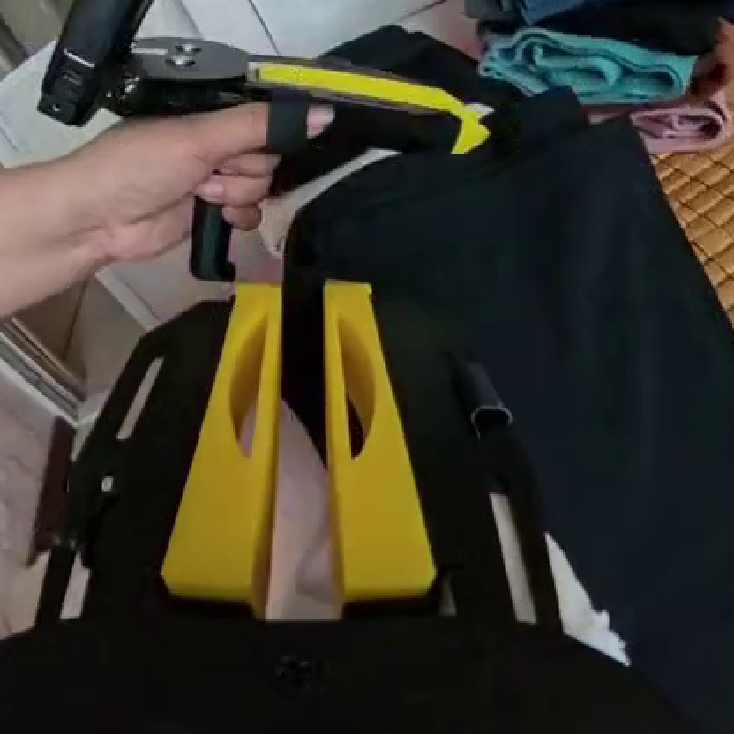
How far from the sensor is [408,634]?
0.178ft

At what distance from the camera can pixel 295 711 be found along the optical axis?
0.152 feet

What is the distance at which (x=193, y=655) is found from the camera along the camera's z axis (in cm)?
4.9

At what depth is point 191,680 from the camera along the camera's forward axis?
0.155ft

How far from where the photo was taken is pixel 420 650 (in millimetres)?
53

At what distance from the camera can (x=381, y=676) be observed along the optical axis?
50 mm

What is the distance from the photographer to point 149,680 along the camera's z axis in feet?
0.152

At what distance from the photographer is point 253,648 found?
51 mm
